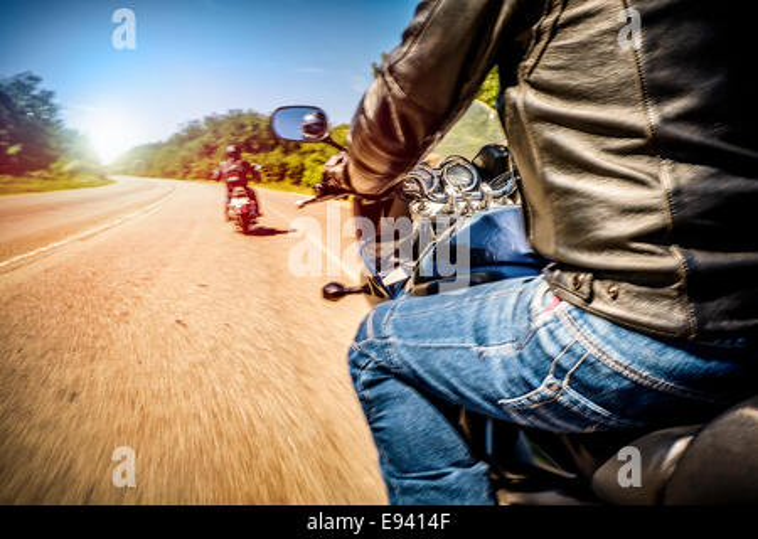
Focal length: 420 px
- Which one's nearer, the rearview mirror at pixel 300,123 or the spot at 750,197?
- The spot at 750,197
- For the log: distance between the rearview mirror at pixel 300,123 and the jeans pocket at pixel 548,381?
- 81.5 cm
- Please report the distance between the lens and the jeans pocket.
- 68.6 cm
- Under 100 cm from the camera, the spot at 519,31?
- Yes
- Work out how far the spot at 587,63 is from the spot at 669,202.
- 24.2 cm
- how far apart the spot at 519,31 and the spot at 750,197
- 42.3 cm
- How far back from the lens is the spot at 669,202?
- 61.8 cm
- Estimate how far from the lens the spot at 587,63 is.
- 62.5 cm
